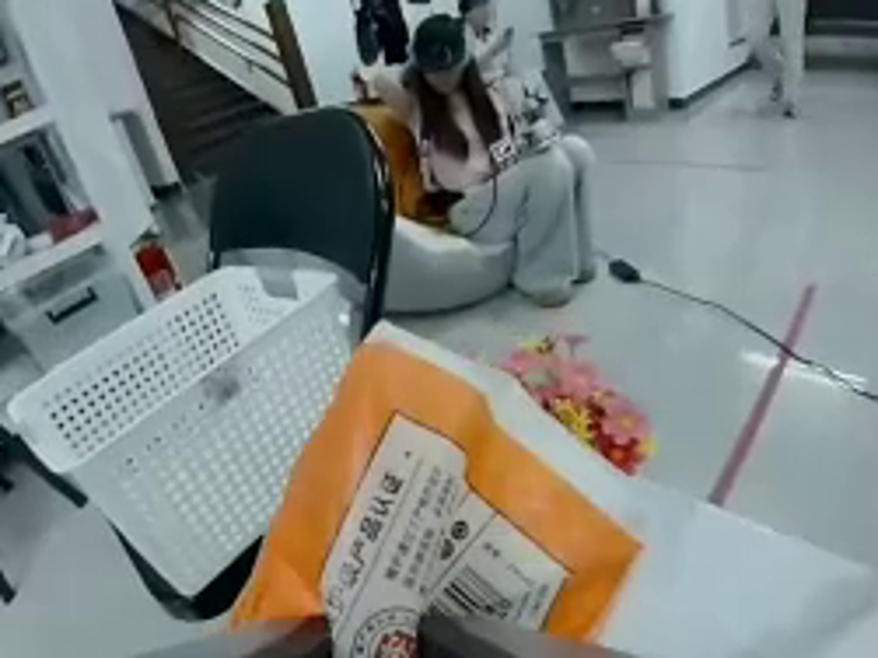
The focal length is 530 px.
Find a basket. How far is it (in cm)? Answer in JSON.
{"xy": [183, 425], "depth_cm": 46.2}
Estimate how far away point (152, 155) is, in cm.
375.0
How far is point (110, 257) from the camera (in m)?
1.656
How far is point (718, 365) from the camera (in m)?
1.171
